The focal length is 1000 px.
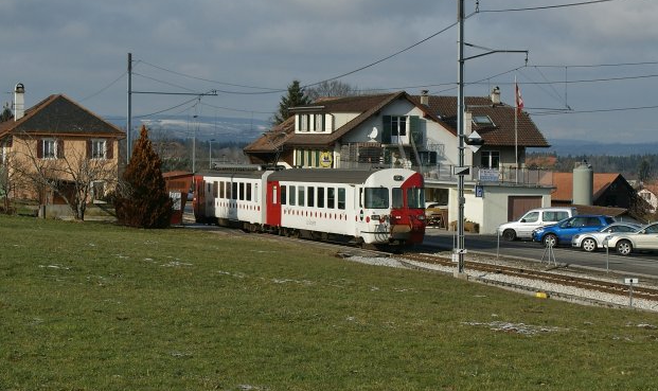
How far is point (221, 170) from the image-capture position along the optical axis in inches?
2114

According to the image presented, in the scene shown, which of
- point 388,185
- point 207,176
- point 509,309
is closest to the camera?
point 509,309

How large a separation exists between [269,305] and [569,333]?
216 inches

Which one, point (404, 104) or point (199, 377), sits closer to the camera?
point (199, 377)

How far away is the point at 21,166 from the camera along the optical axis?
170 ft

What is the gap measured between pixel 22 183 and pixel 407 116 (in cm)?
2693

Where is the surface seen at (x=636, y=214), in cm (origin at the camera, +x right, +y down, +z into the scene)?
(2336, 144, 7605)

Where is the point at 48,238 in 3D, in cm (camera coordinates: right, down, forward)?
(-835, 129, 2963)

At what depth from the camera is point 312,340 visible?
49.8ft

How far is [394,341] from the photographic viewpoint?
611 inches

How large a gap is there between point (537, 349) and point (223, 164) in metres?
46.6

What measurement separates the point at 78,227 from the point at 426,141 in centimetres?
3190

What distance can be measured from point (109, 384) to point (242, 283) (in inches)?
438

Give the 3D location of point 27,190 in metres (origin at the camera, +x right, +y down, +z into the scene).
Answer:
(-19.14, -0.34, 63.08)

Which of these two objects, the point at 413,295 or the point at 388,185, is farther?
the point at 388,185

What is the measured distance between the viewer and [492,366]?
13.8 m

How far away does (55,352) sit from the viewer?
13.1 m

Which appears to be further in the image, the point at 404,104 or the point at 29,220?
the point at 404,104

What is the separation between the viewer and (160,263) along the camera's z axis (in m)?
24.7

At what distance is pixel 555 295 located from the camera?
84.6ft

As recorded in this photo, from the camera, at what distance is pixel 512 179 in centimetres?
5664

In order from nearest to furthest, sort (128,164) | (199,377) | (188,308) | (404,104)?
(199,377) < (188,308) < (128,164) < (404,104)

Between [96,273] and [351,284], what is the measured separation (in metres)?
6.11
